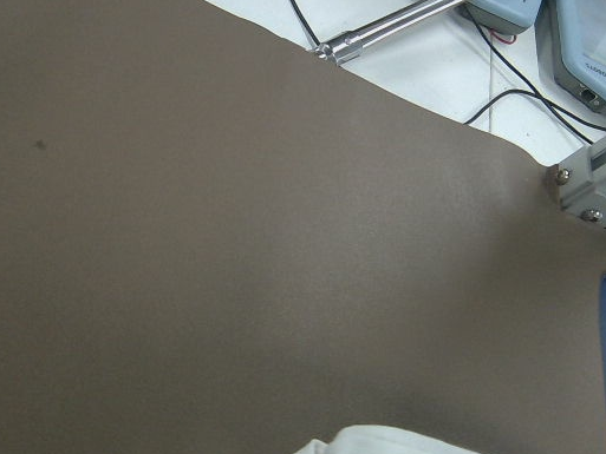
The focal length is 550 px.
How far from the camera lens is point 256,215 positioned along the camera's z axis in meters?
0.232

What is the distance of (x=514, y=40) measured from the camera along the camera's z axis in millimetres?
581

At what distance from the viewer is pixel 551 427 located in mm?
243

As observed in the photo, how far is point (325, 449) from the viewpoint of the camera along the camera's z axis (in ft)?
0.609

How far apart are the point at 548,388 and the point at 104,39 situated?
25.4cm

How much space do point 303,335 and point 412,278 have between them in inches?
2.47

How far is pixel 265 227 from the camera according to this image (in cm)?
23.1

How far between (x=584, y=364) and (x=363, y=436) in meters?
0.138

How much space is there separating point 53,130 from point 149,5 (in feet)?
0.289

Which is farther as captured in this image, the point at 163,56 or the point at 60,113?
the point at 163,56

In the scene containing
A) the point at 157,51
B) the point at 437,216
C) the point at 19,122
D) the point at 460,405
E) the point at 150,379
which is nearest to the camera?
the point at 150,379

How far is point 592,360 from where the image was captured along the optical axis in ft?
0.887

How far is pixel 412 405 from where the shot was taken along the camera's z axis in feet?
0.724

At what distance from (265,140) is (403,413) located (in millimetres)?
130

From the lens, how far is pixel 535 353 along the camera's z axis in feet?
0.847

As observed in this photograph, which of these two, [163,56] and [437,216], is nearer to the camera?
[163,56]

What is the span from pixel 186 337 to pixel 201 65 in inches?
5.15

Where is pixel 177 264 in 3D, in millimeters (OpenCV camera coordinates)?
(-47, 14, 208)

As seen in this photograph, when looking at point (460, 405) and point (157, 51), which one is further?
point (157, 51)

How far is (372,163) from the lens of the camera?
0.272m

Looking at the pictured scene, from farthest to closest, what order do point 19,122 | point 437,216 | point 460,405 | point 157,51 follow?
point 437,216 → point 157,51 → point 460,405 → point 19,122

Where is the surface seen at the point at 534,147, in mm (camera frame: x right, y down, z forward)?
(216, -74, 514)

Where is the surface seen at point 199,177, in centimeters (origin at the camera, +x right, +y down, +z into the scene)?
(-4.4, -2.1, 22.9)
